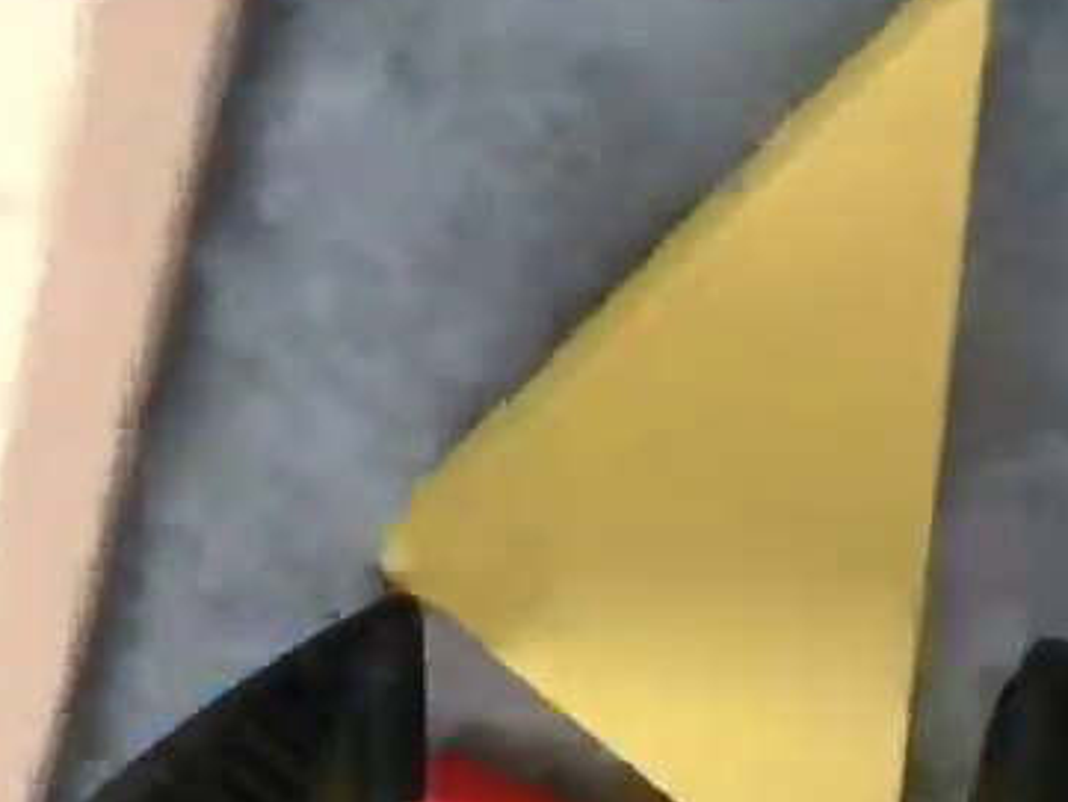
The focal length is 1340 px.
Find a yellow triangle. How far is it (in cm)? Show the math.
Pixel: (678, 531)
Edge pixels: (497, 410), (935, 459)
Span in pixels = sqrt((935 - 497)^2 + (459 - 410)^2) = 441 px
Physical span: about 3.7 cm
Distance from the camera = focal length * physical span / span in pixels = 1340 * 3.7 / 441 = 11.2 cm
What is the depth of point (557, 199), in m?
0.114
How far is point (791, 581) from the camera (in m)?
0.117
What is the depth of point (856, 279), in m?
0.105
